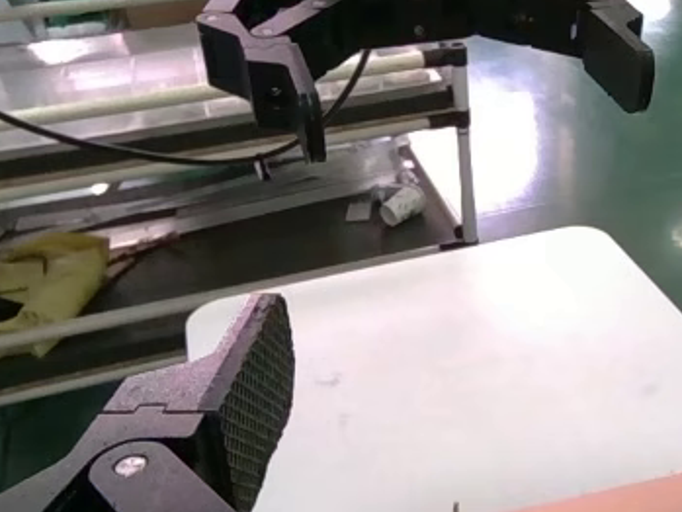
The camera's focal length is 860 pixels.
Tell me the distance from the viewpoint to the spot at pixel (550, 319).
It's 101.3 cm away.
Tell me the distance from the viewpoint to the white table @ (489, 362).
It's 95.8 cm away.
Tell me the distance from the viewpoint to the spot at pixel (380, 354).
It's 100.1 cm away.
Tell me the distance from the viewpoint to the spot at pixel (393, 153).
It's 214.6 cm away.
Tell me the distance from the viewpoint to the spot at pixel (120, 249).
It's 191.0 cm away.
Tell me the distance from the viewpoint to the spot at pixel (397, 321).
It's 105.1 cm away.
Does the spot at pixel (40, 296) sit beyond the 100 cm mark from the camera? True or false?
true
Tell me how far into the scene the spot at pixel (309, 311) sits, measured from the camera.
109.4 cm from the camera.
